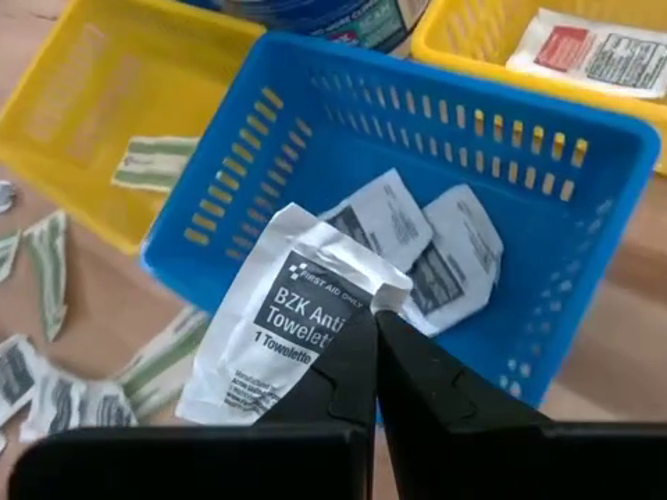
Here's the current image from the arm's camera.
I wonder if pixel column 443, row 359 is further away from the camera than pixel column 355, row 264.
No

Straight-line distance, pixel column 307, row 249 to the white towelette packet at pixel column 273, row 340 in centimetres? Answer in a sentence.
In the real scene, pixel column 307, row 249 and the white towelette packet at pixel column 273, row 340 are separated by 2.4 cm, point to point.

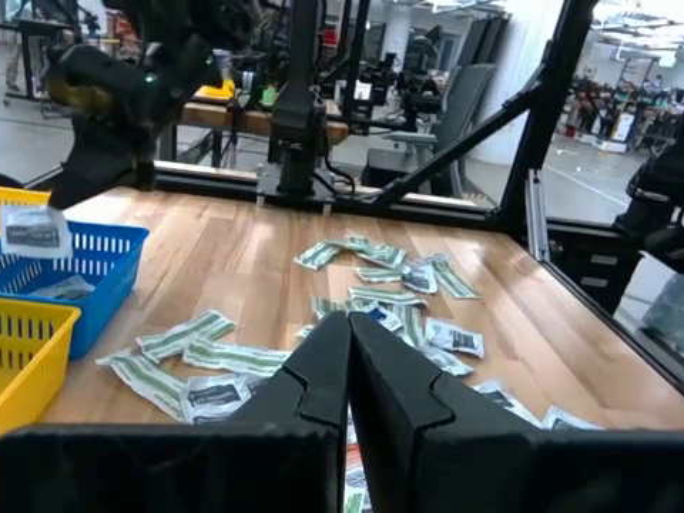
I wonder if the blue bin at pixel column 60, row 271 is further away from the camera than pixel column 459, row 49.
No

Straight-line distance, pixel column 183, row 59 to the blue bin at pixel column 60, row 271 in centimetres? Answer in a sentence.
In the real scene, pixel column 183, row 59 and the blue bin at pixel column 60, row 271 are separated by 23.7 cm, point to point.

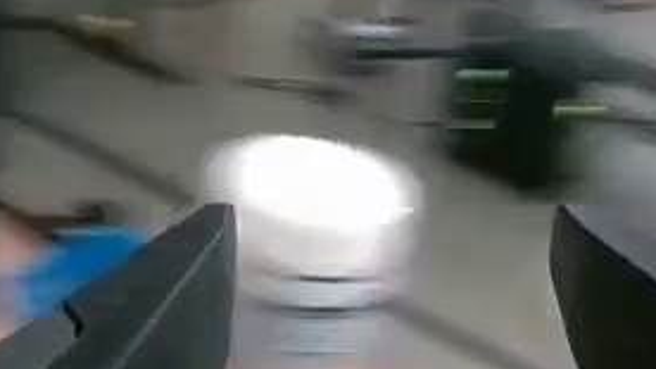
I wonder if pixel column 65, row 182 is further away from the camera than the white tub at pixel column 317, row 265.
Yes

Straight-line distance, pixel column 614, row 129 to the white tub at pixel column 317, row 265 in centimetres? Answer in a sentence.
In the real scene, pixel column 614, row 129 and the white tub at pixel column 317, row 265 are separated by 290.0 cm, point to point.

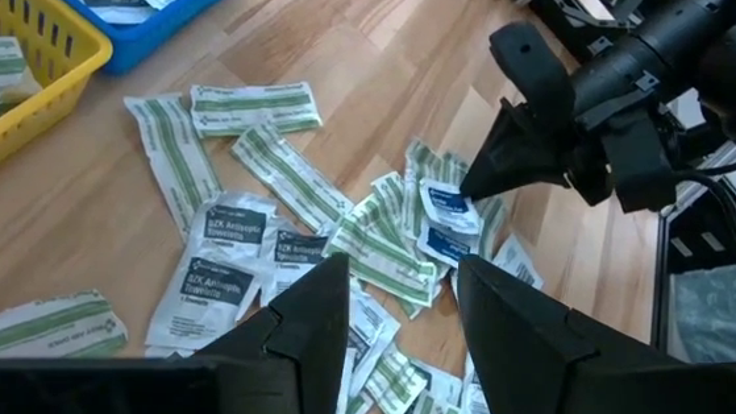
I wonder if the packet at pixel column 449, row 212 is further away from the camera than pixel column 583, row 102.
Yes

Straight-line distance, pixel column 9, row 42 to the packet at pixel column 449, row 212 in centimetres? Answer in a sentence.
In the real scene, pixel column 9, row 42 and the packet at pixel column 449, row 212 are separated by 28.3 cm, point to point.

